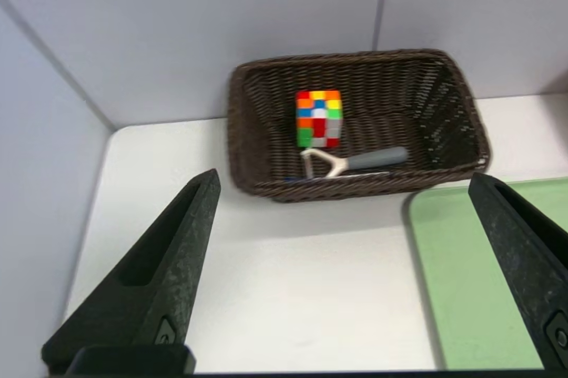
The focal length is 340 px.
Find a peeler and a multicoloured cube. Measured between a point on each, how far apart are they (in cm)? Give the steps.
Peeler: pixel (387, 156), depth ≈ 45.4 cm
Multicoloured cube: pixel (317, 103), depth ≈ 45.7 cm
Gap across the image ≈ 11.8 cm
Depth gap = 45.7 - 45.4 = 0.3 cm
Straight-line distance = √(gap across the image² + depth gap²) = √(11.8² + 0.3²) = 11.8 cm
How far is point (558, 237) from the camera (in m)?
0.088
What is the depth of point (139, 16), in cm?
38.3
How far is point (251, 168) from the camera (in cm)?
39.5
